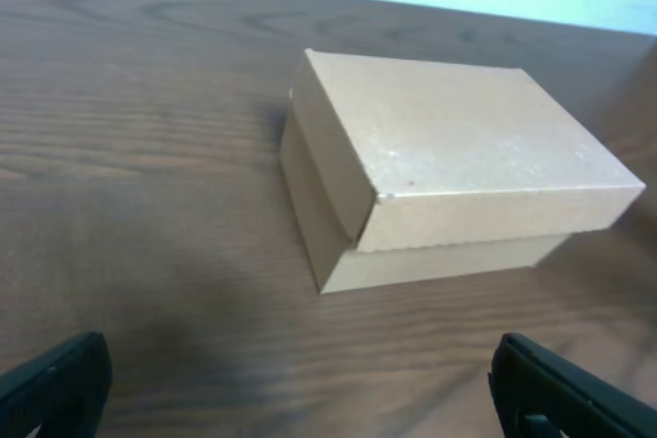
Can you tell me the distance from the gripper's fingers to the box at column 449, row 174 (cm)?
16.0 centimeters.
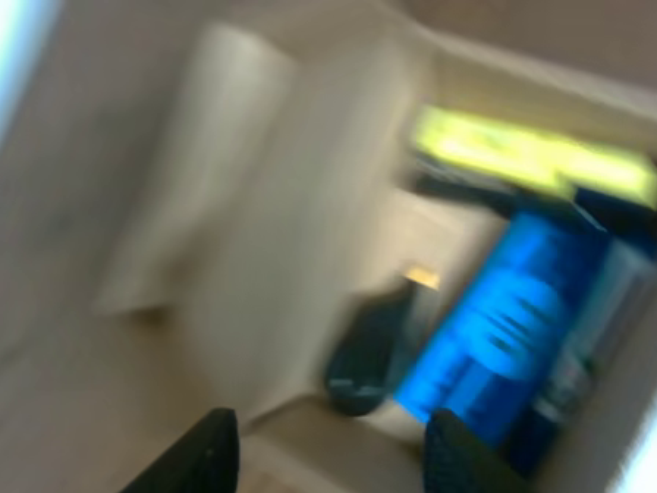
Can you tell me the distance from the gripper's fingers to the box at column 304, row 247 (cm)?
21.8 centimeters.
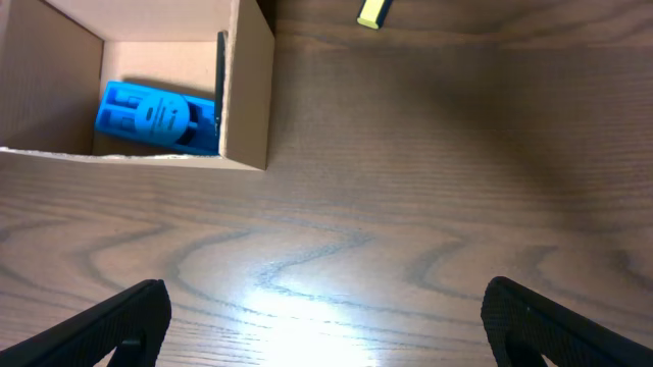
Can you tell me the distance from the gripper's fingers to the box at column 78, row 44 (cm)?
36.5 centimeters.
